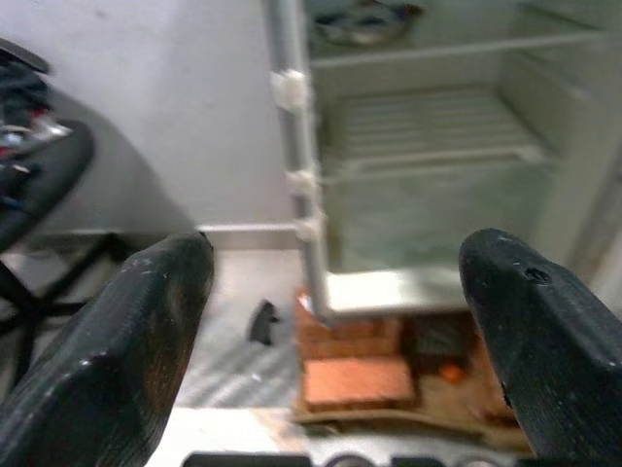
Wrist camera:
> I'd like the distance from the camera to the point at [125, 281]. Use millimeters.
About 70 millimeters
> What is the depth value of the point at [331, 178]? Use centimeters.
About 62.1 centimeters
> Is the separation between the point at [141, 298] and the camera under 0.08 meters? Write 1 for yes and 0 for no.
1
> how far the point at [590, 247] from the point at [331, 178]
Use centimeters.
About 40.2 centimeters
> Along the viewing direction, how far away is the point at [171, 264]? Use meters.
About 0.077 meters
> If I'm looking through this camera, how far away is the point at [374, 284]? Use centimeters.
About 75.3 centimeters
